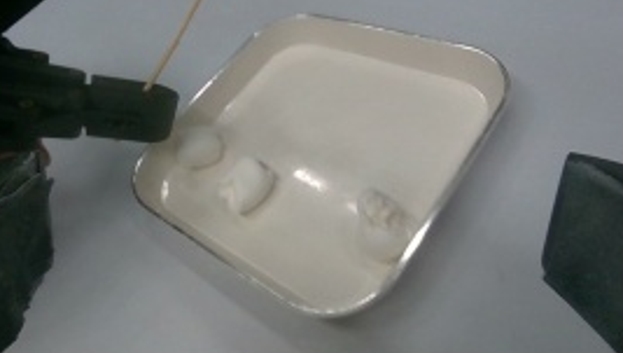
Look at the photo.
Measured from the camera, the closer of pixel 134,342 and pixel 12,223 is pixel 12,223.
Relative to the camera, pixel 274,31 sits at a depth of 31 cm.
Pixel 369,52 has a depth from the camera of 29 cm.
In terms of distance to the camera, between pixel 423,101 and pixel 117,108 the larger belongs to pixel 423,101.
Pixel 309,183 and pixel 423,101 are 7 cm apart.
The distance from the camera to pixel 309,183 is 25 cm.
